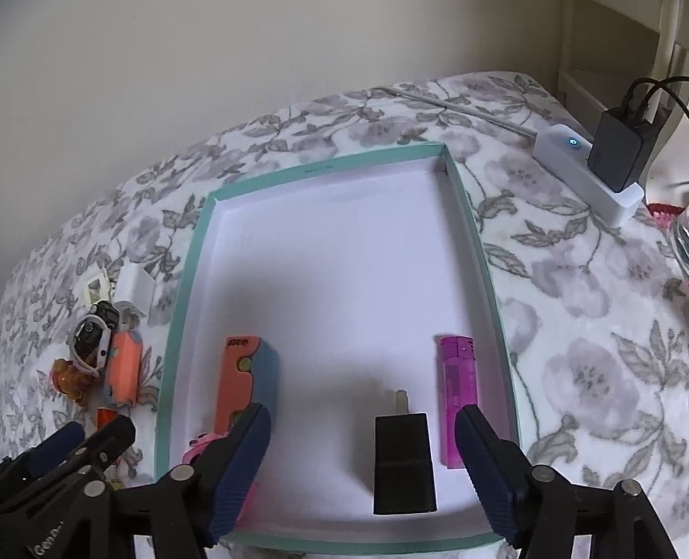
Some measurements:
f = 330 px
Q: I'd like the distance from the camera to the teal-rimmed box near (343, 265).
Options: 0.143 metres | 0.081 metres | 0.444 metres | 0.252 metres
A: 0.252 metres
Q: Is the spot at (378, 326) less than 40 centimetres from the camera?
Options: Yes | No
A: Yes
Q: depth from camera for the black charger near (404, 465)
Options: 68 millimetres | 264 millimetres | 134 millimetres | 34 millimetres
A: 134 millimetres
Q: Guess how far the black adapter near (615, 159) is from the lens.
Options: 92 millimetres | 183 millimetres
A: 183 millimetres
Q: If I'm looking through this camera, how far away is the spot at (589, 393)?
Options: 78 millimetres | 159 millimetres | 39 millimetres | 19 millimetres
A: 159 millimetres
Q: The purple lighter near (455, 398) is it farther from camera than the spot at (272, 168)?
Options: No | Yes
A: No
